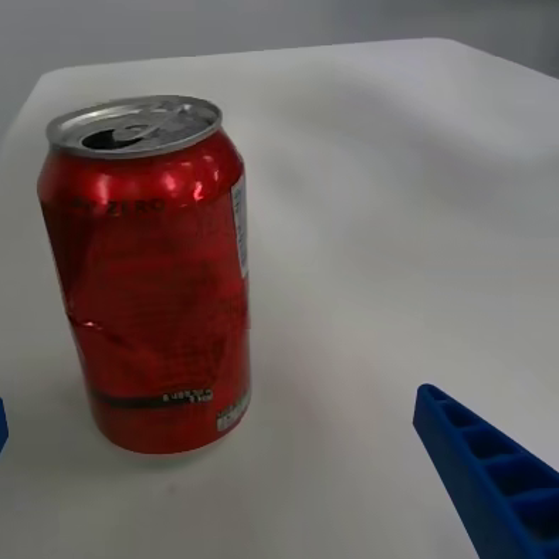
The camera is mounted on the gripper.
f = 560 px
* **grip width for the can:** 6 cm
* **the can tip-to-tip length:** 12 cm
